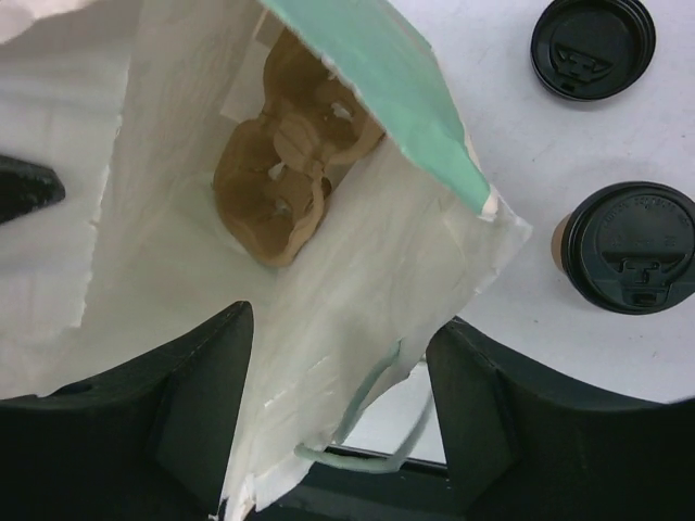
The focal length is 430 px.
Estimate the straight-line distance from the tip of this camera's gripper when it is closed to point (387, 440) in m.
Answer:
0.313

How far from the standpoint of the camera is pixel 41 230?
0.150 m

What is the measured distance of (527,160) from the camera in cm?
37.5

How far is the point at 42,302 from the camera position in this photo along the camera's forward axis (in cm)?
18.0

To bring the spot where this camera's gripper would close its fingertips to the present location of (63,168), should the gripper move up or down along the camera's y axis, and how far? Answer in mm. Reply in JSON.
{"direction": "up", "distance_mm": 48}

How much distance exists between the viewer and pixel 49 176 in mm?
137

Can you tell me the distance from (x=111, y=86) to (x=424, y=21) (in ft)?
1.079

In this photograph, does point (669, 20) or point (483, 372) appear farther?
point (669, 20)

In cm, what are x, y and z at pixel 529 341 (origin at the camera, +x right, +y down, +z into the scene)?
(16.7, 7.5, 38.5)

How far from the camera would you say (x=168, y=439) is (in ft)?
0.239

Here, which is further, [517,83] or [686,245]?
[517,83]

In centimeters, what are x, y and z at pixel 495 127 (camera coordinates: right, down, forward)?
(13.3, -11.7, 37.7)

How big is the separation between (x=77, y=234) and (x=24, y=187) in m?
0.033

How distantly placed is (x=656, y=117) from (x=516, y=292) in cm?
18.5

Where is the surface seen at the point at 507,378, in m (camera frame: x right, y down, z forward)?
(0.031, 0.023, 0.082)

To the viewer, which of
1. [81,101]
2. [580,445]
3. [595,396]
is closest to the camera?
[580,445]

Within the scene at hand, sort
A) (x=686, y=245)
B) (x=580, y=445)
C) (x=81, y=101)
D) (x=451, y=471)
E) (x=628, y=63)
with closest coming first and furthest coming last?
1. (x=580, y=445)
2. (x=451, y=471)
3. (x=81, y=101)
4. (x=686, y=245)
5. (x=628, y=63)

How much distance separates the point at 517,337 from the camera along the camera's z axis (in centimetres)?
38.7

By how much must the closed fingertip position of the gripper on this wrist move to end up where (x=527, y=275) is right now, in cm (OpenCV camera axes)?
(16.6, -0.4, 23.2)

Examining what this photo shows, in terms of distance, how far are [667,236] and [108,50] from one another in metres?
0.315

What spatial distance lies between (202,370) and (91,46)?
98 mm

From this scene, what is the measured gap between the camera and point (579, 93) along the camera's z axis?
354 millimetres

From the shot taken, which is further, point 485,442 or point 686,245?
point 686,245

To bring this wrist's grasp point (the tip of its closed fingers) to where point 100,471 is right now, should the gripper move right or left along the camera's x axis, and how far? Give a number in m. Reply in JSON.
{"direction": "left", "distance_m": 0.030}

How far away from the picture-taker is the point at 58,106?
0.123m

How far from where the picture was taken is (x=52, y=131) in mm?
128

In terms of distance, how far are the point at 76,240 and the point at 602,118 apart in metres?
0.395
